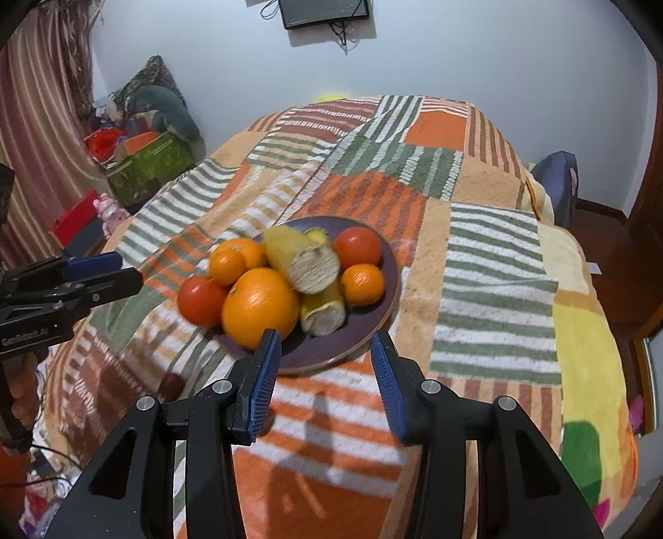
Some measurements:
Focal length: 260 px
<question>Camera-to-spot at column 336, row 442 range? Give it in cm.</question>
<answer>Depth: 15.2 centimetres.</answer>
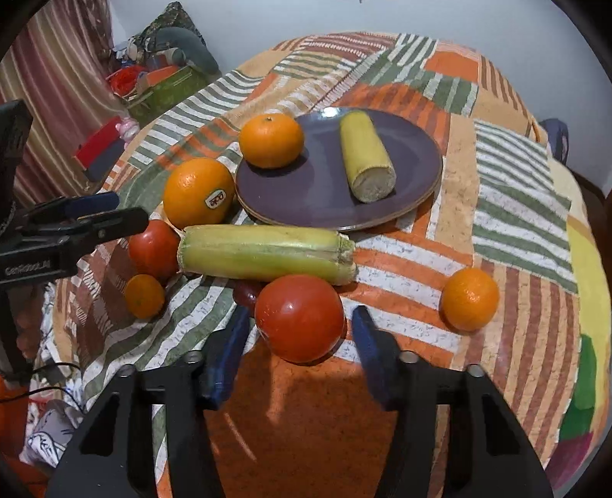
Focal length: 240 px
<question>Camera-to-spot at column 254, row 376 range? Give it in cm.</question>
<answer>Depth: 11.2 centimetres.</answer>
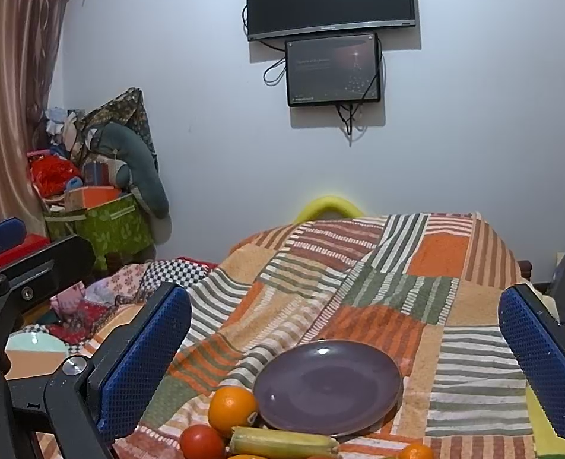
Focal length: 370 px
<question>Camera-to-spot at column 381, row 141 range? Give it in cm.</question>
<answer>Depth: 147.5 centimetres.</answer>
